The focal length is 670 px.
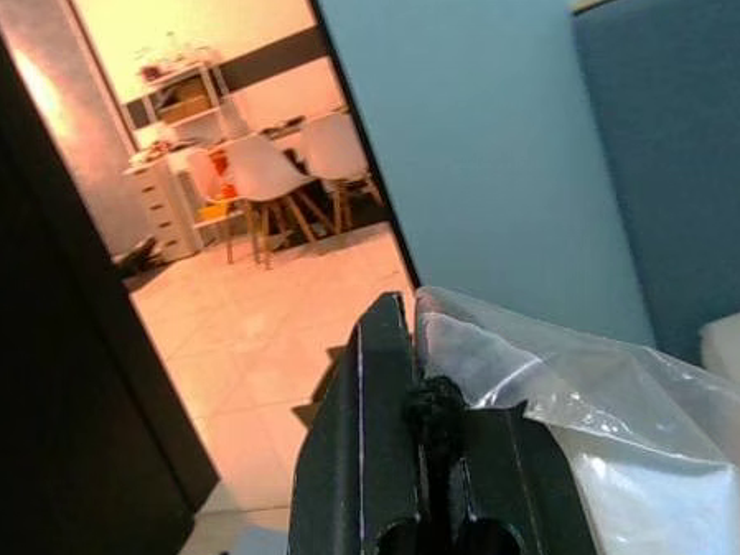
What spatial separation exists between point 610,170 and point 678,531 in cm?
96.5

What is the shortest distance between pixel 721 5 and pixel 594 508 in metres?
1.00

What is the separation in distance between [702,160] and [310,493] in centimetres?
102.2

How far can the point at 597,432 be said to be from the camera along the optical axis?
0.09 m

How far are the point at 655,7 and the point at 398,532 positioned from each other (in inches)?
39.08

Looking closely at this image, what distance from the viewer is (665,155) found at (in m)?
0.96

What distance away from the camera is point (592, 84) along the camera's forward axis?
0.93 meters

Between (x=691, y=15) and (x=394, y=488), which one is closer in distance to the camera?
(x=394, y=488)

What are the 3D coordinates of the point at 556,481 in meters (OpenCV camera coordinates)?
(0.020, 0.022, 0.076)

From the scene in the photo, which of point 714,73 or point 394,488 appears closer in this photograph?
point 394,488

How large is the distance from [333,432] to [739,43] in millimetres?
1028

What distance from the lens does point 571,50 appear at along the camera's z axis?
93.0 cm

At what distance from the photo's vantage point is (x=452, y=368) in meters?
0.09

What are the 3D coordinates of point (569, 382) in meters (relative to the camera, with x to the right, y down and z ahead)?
(0.026, 0.014, 0.091)

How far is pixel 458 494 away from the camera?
0.08m

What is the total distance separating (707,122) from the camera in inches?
37.08

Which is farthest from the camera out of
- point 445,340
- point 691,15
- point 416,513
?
point 691,15

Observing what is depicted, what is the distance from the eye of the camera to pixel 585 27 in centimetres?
89.3

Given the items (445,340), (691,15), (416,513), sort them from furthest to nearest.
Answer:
1. (691,15)
2. (445,340)
3. (416,513)

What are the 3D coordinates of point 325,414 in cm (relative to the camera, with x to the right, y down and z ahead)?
(-0.6, 1.7, 8.5)

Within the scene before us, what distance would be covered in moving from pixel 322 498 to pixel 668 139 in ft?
3.31

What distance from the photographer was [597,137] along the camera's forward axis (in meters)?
0.97

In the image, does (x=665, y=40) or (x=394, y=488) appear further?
(x=665, y=40)
